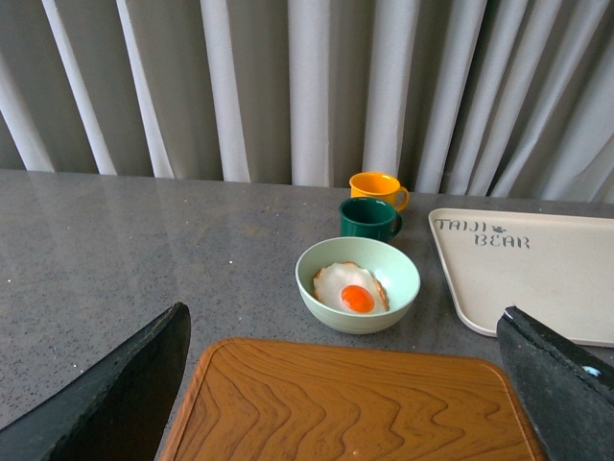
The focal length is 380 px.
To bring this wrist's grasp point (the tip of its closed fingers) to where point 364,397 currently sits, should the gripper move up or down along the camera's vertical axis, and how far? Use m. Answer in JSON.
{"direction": "down", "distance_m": 0.115}

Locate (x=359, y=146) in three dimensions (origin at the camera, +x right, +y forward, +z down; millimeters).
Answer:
(95, 688, -161)

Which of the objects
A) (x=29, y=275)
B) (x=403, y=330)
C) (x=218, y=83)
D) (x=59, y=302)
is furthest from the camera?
(x=218, y=83)

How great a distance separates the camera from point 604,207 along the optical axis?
0.641 metres

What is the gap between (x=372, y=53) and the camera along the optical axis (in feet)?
1.886

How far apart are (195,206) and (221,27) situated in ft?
0.894

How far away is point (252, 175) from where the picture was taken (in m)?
0.705

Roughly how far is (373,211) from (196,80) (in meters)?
0.386

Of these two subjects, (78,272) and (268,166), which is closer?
(78,272)

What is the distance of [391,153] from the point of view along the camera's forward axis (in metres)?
0.645

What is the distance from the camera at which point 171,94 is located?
25.02 inches

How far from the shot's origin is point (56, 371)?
35.8 cm

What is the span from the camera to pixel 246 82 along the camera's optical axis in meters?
0.604

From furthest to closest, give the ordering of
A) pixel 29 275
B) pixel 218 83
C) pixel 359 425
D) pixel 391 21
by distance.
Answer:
pixel 218 83, pixel 391 21, pixel 29 275, pixel 359 425

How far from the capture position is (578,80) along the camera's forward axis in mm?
565

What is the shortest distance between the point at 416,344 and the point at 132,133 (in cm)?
62.3

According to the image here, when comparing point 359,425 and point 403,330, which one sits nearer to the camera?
point 359,425

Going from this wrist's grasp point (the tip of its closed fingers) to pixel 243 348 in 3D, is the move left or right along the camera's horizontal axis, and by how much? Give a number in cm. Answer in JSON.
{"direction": "left", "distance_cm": 6.9}

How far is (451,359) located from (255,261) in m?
0.263

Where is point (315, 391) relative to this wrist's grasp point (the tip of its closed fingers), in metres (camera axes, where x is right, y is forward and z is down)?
(-0.001, 0.225, 0.111)

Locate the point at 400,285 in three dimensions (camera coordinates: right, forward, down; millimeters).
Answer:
(103, 417, 54)

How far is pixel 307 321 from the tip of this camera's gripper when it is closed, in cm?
31.9

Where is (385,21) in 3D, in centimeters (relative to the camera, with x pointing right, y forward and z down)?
(11.2, 53.8, -30.3)

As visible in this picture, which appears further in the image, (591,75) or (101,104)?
(101,104)

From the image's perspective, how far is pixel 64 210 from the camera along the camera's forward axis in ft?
2.025

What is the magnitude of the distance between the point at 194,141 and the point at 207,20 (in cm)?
21.9

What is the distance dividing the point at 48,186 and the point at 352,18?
59.8 cm
